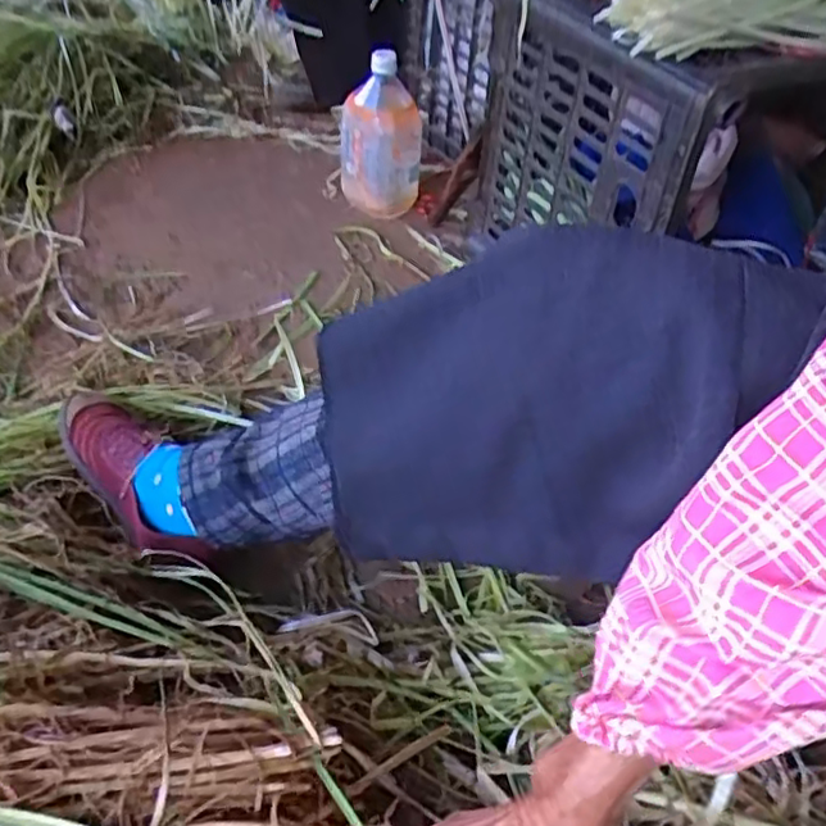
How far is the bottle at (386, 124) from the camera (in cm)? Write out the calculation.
Endpoints: (381, 49), (381, 219)
True size ≈ 22.0 cm
Size in the image = 219 − 49 = 170 px
Focal length ≈ 780 px
Depth = focal length × true size / size in the image = 780 × 22.0 / 170 = 100.9 cm
